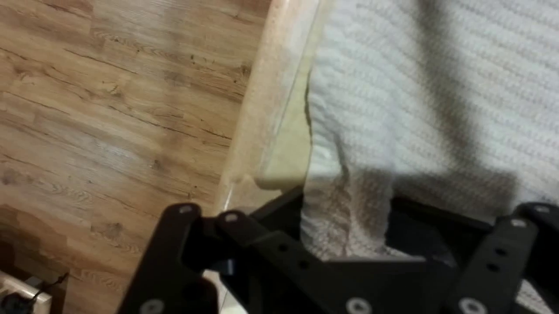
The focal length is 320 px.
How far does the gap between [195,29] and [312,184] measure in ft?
3.140

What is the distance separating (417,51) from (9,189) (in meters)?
1.543

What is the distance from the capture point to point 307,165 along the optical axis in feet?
0.472

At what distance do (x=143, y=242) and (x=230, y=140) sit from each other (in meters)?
0.496

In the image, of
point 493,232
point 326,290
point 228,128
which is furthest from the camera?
point 228,128

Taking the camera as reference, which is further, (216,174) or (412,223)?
(216,174)

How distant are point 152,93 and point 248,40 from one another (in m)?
0.360

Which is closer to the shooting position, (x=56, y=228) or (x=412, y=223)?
(x=412, y=223)

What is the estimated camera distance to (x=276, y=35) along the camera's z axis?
139mm

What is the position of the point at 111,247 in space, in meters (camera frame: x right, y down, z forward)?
(-0.614, 0.325, 1.159)

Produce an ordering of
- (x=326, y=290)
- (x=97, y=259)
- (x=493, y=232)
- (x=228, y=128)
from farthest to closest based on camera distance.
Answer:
(x=97, y=259) → (x=228, y=128) → (x=493, y=232) → (x=326, y=290)

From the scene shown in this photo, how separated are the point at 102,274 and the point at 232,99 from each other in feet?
2.718

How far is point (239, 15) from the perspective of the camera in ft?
3.051

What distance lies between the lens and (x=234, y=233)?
0.105 meters

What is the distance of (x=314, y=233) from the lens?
0.325 feet

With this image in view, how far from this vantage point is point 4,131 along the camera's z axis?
3.841 ft

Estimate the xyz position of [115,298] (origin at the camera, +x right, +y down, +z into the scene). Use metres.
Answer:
(-0.618, 0.525, 1.193)

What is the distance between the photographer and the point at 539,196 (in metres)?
0.119

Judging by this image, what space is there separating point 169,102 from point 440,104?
3.283 feet

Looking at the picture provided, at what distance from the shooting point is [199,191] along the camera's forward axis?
1.049 metres

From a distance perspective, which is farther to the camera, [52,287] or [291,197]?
[52,287]

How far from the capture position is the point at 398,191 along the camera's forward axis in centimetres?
13.3

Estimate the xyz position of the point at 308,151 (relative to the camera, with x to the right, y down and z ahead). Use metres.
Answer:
(0.012, -0.003, 0.143)
